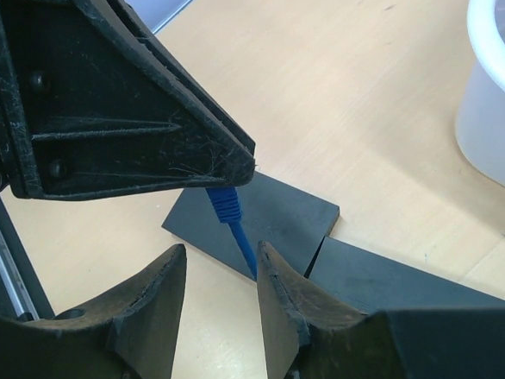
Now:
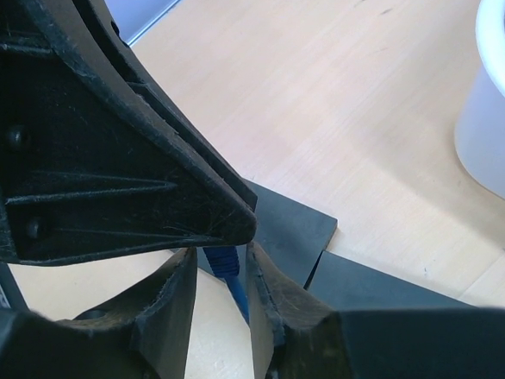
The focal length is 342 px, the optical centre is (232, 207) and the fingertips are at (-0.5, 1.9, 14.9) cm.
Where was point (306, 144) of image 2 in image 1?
[311, 135]
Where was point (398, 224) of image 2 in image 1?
[399, 212]
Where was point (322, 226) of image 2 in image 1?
[325, 213]
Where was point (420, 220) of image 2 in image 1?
[422, 208]
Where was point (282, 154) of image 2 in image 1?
[287, 145]
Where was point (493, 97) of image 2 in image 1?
[491, 89]
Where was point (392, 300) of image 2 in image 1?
[393, 283]
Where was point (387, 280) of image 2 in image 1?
[389, 264]
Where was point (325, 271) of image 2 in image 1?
[327, 256]
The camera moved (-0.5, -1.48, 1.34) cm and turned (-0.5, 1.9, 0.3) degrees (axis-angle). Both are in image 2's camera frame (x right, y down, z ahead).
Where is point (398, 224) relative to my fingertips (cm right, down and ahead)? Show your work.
In image 1: (399, 212)
Lens distortion: small
Corrected for the turn = (399, 212) rotated by (0.5, -1.9, -0.3) degrees = (385, 208)
Shift in y = 208 - 224 = -16 px
Pixels from centre = 208 - 207 = 1 px
Depth = (focal length * move down - pixels from centre * move ahead) / shift = (342 * (-1.48) - 1 * 1.34) / (-16) = (-506.16 - 1.34) / (-16) = -507.5 / (-16) = 31.7 cm
Right of the camera: about 15.5 cm
Down from the camera: about 1.7 cm
Offset = (right, down, depth) - fingertips = (15.5, 1.7, 31.7) - (-0.5, 1.9, 14.9) = (16.0, -0.2, 16.8) cm
Is that point where the fingertips would close? no
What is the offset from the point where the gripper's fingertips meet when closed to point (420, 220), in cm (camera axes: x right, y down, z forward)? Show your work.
In image 1: (422, 208)
Lens distortion: small
Corrected for the turn = (422, 208) rotated by (0.5, -1.9, -0.3) degrees = (407, 204)
Shift in y = 204 - 220 = -16 px
Pixels from centre = 204 - 207 = -3 px
Depth = (focal length * move down - pixels from centre * move ahead) / shift = (342 * (-1.48) - (-3) * 1.34) / (-16) = (-506.16 - (-4.02)) / (-16) = -502.14 / (-16) = 31.4 cm
Right of the camera: about 17.5 cm
Down from the camera: about 1.2 cm
Offset = (right, down, depth) - fingertips = (17.5, 1.2, 31.4) - (-0.5, 1.9, 14.9) = (18.0, -0.7, 16.5) cm
Is that point where the fingertips would close? no
